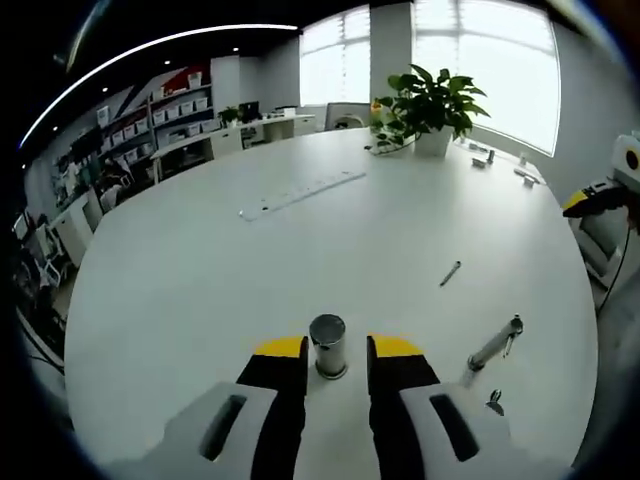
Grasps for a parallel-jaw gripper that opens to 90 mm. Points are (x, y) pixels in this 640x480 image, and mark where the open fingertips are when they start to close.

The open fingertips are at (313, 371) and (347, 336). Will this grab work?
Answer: Yes

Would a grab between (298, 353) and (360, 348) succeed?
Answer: Yes

